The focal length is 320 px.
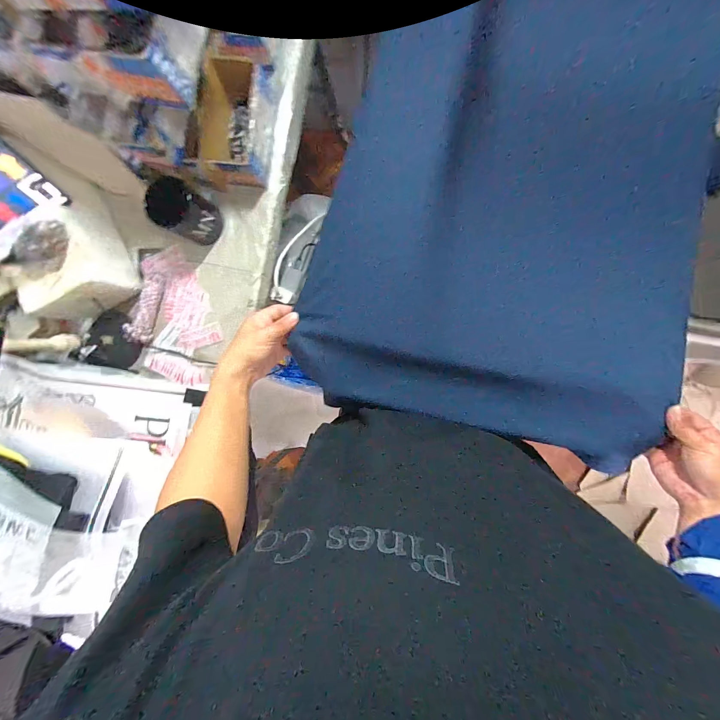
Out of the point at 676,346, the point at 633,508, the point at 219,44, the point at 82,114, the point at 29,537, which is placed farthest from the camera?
the point at 633,508

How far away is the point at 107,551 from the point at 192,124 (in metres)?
0.628

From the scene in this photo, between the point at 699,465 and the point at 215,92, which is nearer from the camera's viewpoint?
the point at 699,465

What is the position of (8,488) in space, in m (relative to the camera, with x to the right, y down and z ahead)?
(-0.410, 0.150, 0.370)

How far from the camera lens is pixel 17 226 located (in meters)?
0.459

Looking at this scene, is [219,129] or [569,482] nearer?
[219,129]

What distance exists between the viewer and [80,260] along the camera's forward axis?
51.8cm

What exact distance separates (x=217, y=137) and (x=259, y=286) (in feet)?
0.830

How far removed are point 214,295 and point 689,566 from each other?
761 millimetres

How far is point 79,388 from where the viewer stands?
1.424 ft

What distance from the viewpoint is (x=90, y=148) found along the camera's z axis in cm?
57.0

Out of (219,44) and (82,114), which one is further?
(219,44)

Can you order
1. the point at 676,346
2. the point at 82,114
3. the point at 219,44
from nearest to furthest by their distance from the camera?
1. the point at 676,346
2. the point at 82,114
3. the point at 219,44

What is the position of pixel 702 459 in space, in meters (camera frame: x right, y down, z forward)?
(0.402, 0.117, 0.373)

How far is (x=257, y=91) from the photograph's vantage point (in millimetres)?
501

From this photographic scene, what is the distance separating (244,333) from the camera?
0.443 m

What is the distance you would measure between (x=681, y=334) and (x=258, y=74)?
70.3 cm

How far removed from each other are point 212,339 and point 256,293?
127mm

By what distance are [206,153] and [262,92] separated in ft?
0.437

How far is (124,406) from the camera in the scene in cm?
45.1

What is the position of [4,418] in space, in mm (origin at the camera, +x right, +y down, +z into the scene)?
(-495, 82, 442)

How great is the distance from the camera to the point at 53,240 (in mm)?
485

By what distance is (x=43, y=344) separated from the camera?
531 mm
